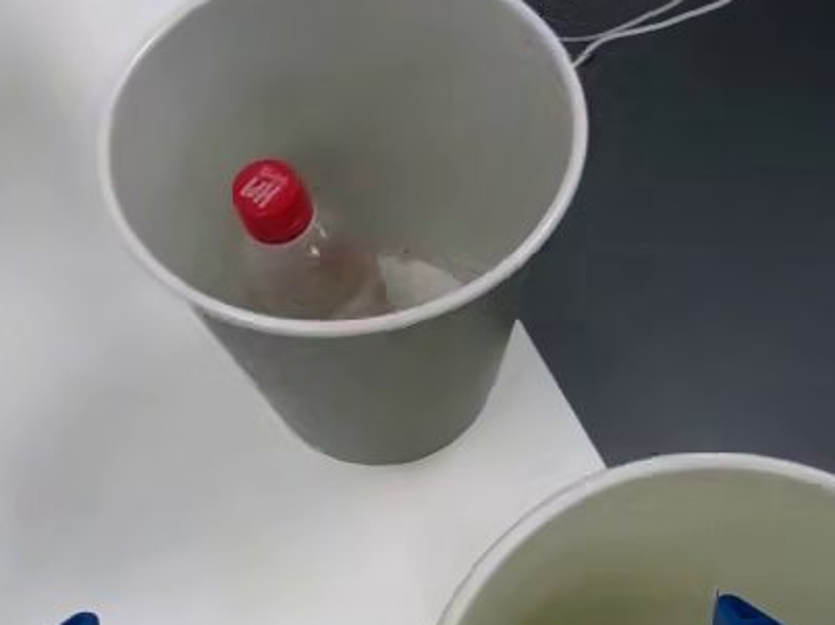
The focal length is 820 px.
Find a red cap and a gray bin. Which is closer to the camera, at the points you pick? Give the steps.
Red cap: pixel (268, 200), depth ~ 33.1 cm
Gray bin: pixel (424, 106), depth ~ 45.7 cm
Compare the depths: 33.1 < 45.7
Closer to the camera: red cap
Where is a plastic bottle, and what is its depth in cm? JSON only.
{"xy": [285, 258], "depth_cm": 35.3}
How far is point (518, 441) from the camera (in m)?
0.541
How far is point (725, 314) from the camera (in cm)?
141.3
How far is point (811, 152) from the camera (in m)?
1.552
